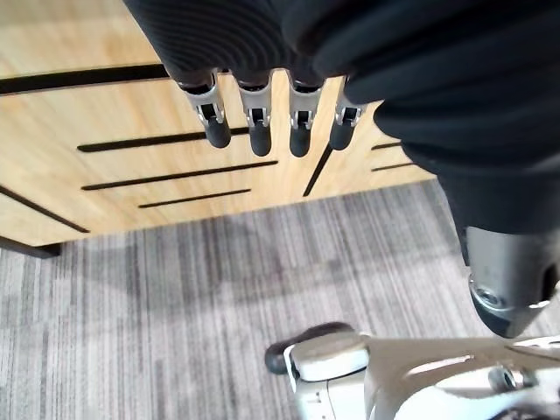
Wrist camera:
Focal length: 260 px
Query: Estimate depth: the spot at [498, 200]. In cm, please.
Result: around 8.7 cm
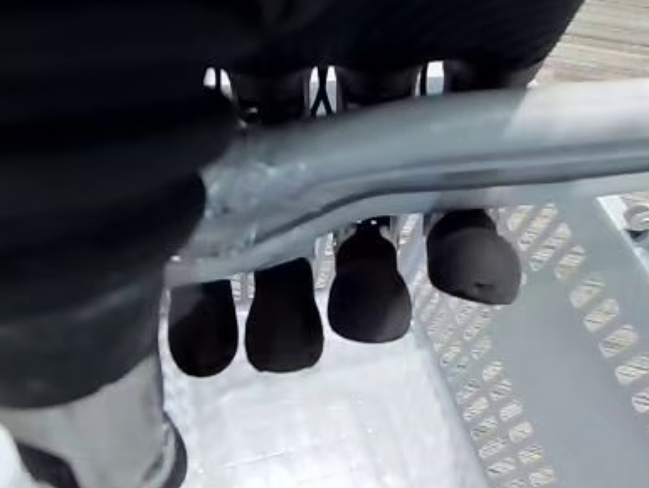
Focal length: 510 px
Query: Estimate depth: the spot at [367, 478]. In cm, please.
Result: around 33.2 cm
